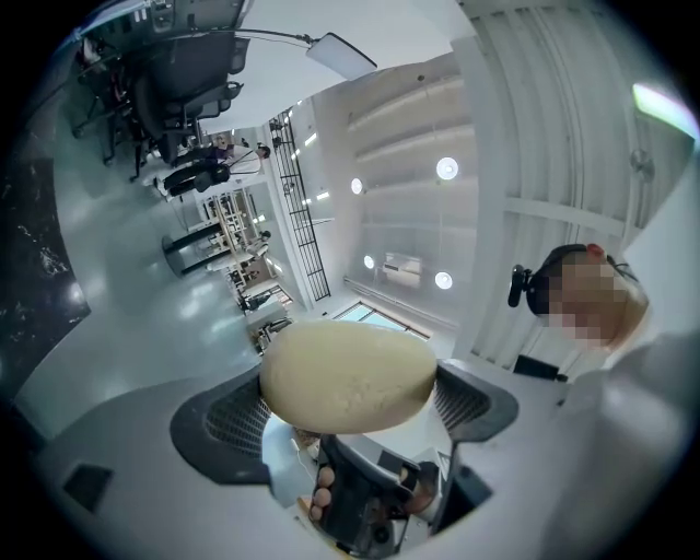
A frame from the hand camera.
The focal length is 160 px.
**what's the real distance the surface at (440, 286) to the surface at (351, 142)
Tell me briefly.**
Looks like 6.65 meters.

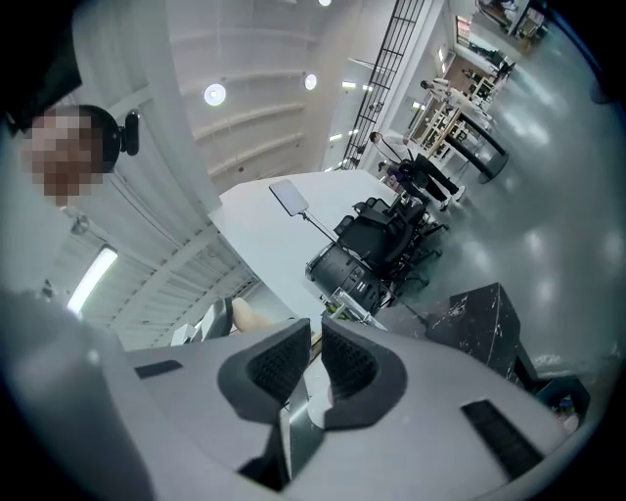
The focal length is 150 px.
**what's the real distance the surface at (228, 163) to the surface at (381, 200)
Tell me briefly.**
Looks like 5.51 meters.

